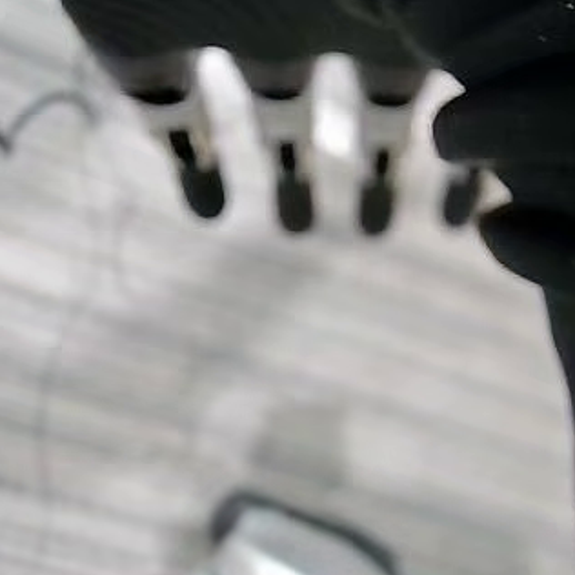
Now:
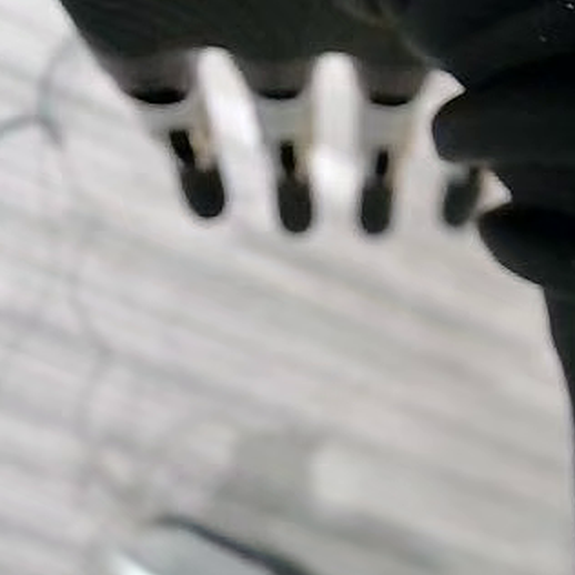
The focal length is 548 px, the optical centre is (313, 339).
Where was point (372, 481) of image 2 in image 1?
[427, 449]
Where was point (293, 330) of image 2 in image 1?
[342, 307]
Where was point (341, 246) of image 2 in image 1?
hidden
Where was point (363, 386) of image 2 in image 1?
[412, 358]
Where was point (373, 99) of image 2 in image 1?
on the gripper
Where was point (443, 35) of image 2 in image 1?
on the gripper
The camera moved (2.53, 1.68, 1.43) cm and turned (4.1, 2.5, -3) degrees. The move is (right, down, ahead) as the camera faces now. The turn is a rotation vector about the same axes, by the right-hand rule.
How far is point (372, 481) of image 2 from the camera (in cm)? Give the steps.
Same point in image 1: (427, 449)
Lens distortion: small
With the camera's turn undone = (427, 449) rotated by (-4.1, -2.5, 3) degrees = (397, 495)
Shift in x = 397 - 372 = 25 px
Pixels from centre = 397 - 313 = 84 px
Depth = (focal length × move right - pixels from centre × move ahead) / shift = (548 × 2.53 - 84 × 1.43) / 25 = (1386.44 - 120.12) / 25 = 1266.32 / 25 = 50.7 cm
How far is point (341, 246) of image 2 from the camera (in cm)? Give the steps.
Same point in image 1: hidden, so can't triangulate
Depth ≈ 59.8 cm
